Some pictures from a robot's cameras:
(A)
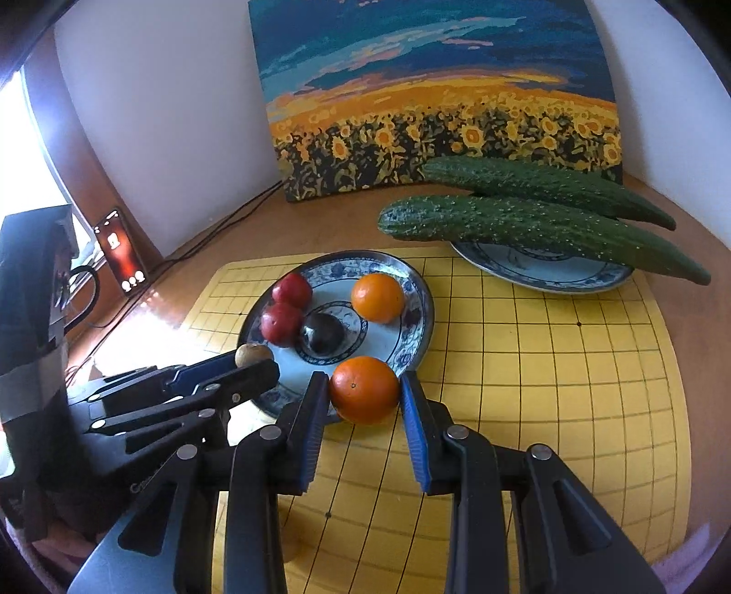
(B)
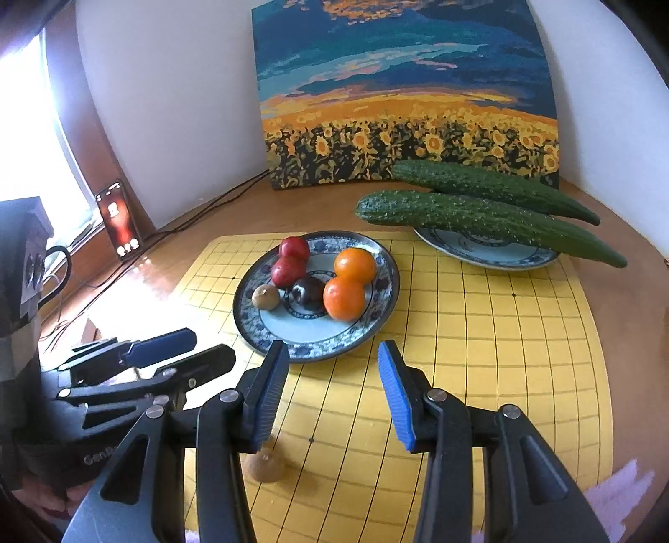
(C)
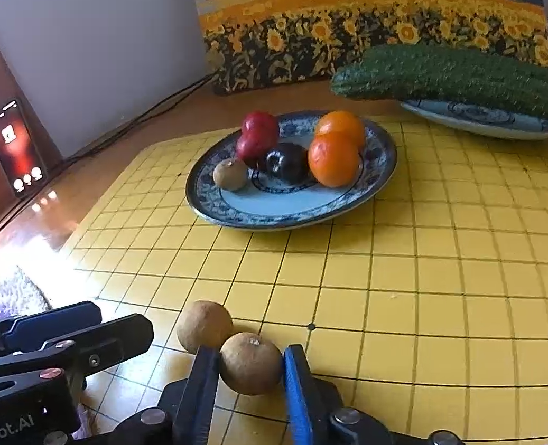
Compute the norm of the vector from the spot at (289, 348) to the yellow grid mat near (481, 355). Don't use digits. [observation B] Fourteen centimetres
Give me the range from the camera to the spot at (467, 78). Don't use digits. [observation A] Twenty-three centimetres
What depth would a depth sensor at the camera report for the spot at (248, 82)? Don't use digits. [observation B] Thirty-six centimetres
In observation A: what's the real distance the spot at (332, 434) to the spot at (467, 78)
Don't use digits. Thirty-eight centimetres
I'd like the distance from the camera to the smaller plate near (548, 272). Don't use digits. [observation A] Seventeen centimetres
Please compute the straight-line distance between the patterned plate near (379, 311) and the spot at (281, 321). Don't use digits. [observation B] Eight centimetres
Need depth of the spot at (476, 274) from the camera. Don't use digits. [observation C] Fourteen centimetres
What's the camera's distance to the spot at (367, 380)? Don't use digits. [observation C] Eleven centimetres
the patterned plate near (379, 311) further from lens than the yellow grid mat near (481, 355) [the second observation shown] Yep
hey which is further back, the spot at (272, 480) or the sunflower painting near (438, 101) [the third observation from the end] The sunflower painting near (438, 101)
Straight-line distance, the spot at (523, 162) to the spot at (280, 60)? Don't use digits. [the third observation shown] Thirty-two centimetres
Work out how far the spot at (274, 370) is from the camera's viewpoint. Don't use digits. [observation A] Fifteen centimetres
